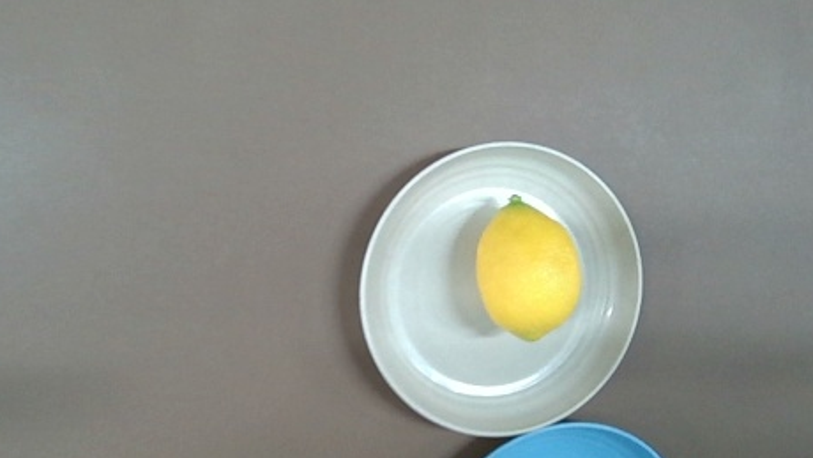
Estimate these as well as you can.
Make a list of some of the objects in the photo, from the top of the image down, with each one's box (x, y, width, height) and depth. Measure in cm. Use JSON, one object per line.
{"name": "white plate", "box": [361, 143, 281, 294], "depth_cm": 46.7}
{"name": "yellow lemon", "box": [475, 196, 108, 145], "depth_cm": 42.0}

